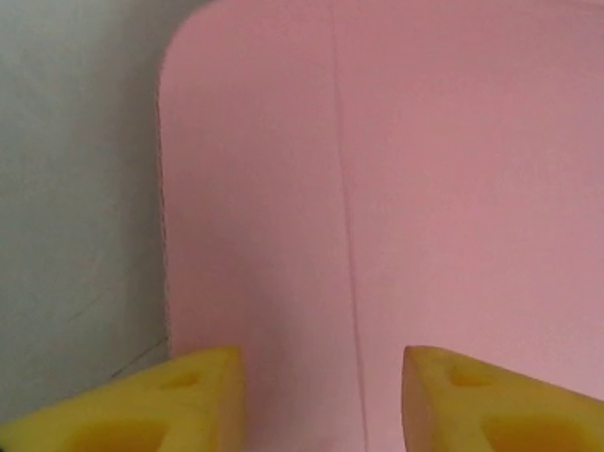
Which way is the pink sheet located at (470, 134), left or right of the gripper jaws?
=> Pretty sure it's right.
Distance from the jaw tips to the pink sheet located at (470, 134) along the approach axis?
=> 5.9 cm or so.
